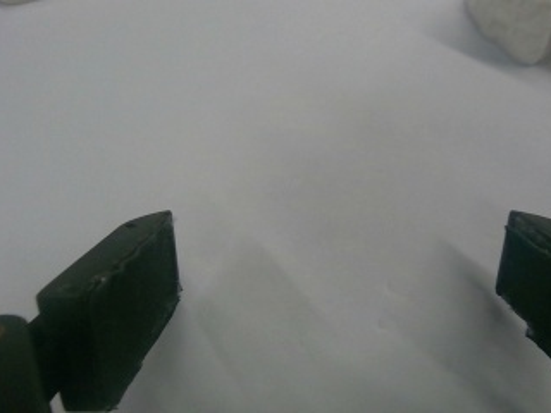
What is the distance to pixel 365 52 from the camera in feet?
0.50

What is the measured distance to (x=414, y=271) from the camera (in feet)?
0.35

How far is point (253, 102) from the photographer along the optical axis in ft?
0.47

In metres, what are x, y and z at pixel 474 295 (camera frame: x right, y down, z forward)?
(0.056, 0.025, 0.100)

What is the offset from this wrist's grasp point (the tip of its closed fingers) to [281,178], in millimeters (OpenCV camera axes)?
(-15, -16, 15)

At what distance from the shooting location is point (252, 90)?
14.8 centimetres

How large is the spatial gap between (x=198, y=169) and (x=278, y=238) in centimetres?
3.9

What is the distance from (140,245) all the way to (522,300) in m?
0.08

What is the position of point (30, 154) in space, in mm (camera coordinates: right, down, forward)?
(-89, -19, 143)

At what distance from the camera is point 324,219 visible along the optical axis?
0.383 ft

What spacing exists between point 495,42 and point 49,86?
0.606ft

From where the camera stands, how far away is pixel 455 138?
0.13m

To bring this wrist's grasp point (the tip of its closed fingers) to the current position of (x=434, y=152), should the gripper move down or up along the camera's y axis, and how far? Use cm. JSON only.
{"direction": "up", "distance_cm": 2.5}

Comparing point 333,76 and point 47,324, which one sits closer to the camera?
point 47,324

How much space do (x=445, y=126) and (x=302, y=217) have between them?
0.06 meters

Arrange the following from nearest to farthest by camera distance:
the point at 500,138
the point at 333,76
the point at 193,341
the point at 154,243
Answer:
the point at 154,243
the point at 193,341
the point at 500,138
the point at 333,76

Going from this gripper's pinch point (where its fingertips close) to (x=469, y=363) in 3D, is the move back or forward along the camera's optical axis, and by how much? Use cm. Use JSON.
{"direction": "back", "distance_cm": 1.9}

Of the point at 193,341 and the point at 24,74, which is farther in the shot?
the point at 24,74

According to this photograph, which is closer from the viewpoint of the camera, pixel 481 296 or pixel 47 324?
pixel 47 324

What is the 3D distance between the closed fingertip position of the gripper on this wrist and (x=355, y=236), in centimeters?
0.8

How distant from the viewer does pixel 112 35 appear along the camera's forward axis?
0.17 metres

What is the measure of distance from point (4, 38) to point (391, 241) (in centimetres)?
19.4

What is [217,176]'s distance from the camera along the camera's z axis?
5.08 inches

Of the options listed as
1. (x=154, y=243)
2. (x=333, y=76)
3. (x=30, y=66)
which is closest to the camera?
(x=154, y=243)

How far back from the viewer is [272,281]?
10.9cm

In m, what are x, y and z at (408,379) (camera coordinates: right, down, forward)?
(0.034, 0.044, 0.092)

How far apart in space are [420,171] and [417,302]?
0.146 feet
